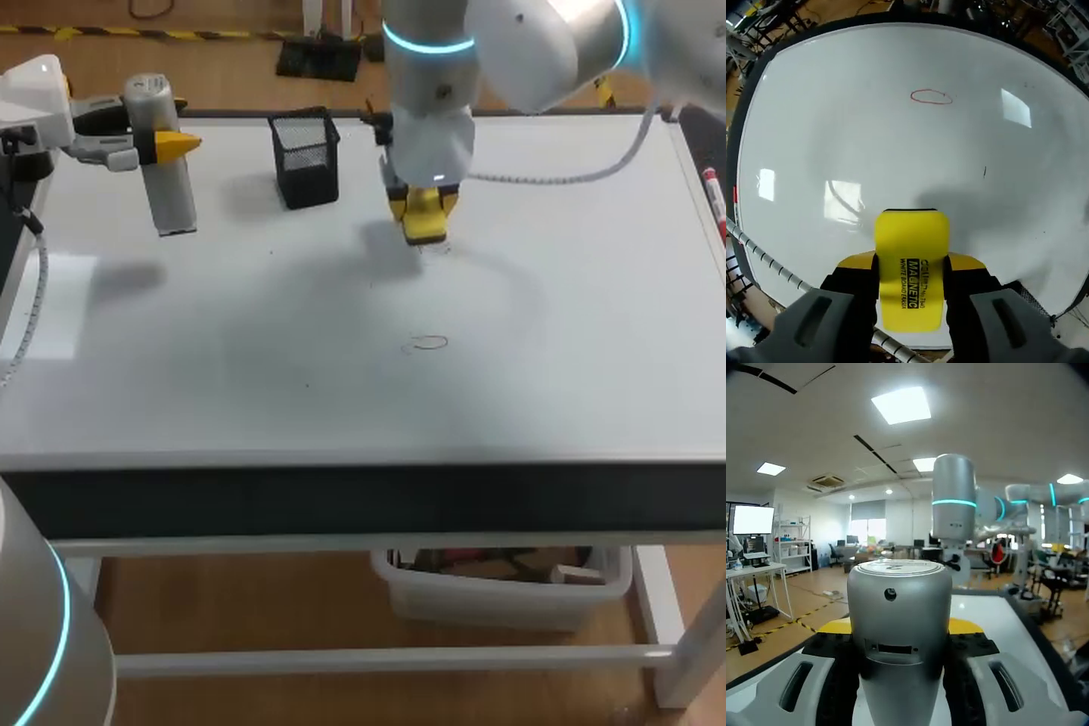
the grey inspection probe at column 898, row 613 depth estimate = 0.2 feet
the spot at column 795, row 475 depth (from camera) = 9.6 feet
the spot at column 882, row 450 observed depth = 8.3 feet
